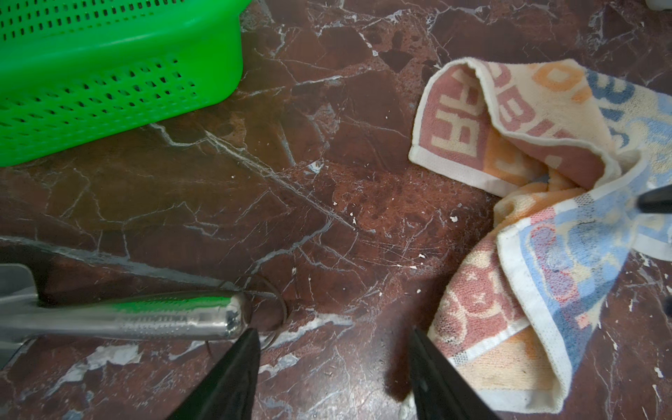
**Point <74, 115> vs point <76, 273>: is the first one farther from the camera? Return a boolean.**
False

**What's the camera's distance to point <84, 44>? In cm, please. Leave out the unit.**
9.0

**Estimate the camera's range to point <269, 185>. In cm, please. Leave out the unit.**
18.9

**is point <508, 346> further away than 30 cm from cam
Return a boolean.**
False

